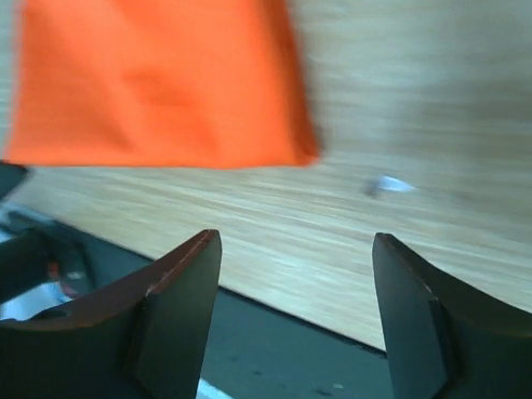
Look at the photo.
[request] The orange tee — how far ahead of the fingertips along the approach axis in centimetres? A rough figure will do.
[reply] Roughly 11 cm.
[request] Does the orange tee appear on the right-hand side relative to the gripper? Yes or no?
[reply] No.
